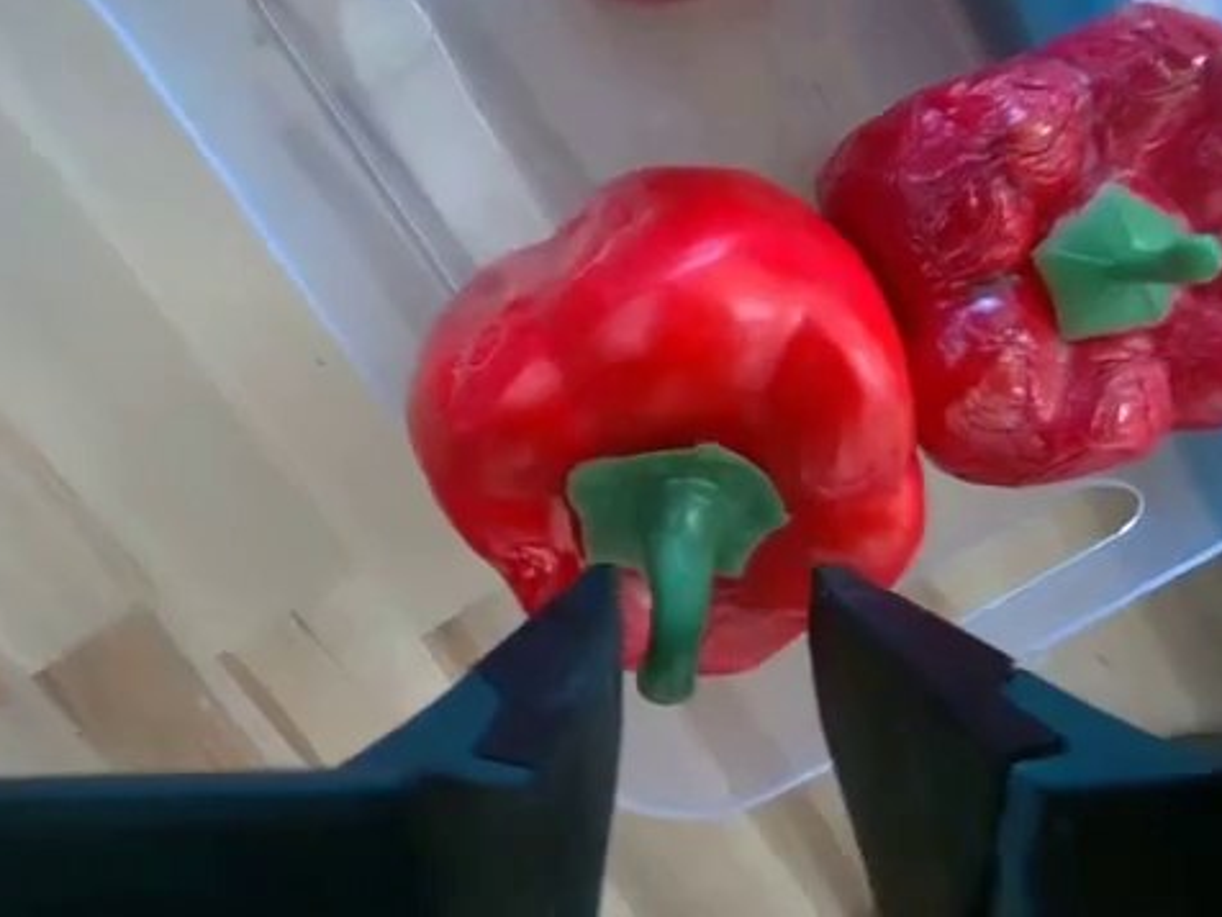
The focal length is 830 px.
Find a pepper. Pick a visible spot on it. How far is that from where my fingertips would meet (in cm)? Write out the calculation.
Where the fingertips would meet: at (732, 600), depth ≈ 10.9 cm
Pepper: at (1089, 237), depth ≈ 11.8 cm
Ahead = object depth - fingertip depth = 11.8 - 10.9 = 0.9 cm
Right of the fingertips ≈ 5.2 cm
Down from the fingertips ≈ -5.0 cm
Total distance = √(ahead² + right² + down²) = √(0.9² + 5.2² + (-5.0)²) = 7.3 cm
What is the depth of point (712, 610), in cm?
12.7
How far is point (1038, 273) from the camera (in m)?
0.123
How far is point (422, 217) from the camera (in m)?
0.184
